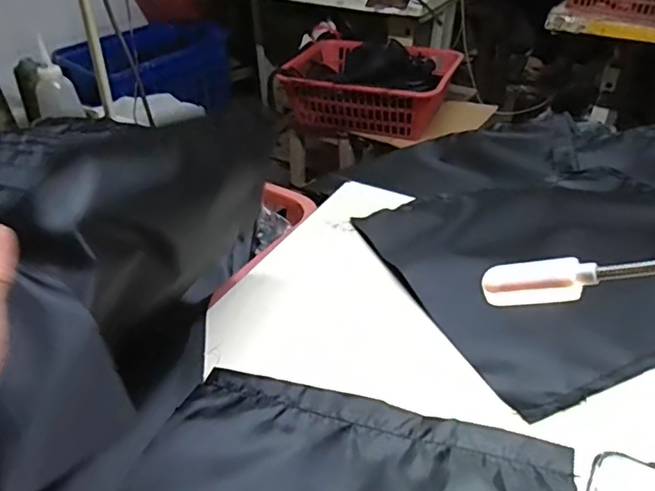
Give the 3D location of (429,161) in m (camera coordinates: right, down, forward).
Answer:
(0.173, -0.142, 0.924)

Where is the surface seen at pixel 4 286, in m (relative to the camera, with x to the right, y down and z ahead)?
(-0.158, 0.020, 0.267)

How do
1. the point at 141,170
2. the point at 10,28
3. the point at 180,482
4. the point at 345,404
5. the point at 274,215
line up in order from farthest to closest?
the point at 10,28 → the point at 274,215 → the point at 345,404 → the point at 180,482 → the point at 141,170

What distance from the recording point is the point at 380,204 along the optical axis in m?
0.67

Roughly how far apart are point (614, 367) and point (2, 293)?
1.469ft

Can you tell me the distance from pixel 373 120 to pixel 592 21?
59.6 cm

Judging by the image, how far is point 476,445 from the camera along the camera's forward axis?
0.41 m

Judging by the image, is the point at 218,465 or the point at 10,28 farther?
the point at 10,28

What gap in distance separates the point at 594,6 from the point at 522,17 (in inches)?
48.92

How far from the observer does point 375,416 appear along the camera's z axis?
16.87 inches

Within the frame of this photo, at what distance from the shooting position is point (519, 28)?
8.282 feet

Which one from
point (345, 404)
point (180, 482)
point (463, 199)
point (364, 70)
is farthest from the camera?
point (364, 70)

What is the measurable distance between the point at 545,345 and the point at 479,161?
472 millimetres

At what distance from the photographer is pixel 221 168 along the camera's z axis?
42.6cm

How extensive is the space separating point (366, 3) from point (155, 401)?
1461 millimetres

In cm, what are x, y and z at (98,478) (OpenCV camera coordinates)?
(-16.4, 16.7, 39.2)

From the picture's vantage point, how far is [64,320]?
0.30 metres

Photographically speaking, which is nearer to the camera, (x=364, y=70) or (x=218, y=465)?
(x=218, y=465)

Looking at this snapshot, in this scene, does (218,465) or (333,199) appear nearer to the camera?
(218,465)

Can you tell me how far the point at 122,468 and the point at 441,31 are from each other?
1.66 metres

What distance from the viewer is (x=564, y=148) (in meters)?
0.82

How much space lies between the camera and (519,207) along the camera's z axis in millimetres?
642

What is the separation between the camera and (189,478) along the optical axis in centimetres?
38.7
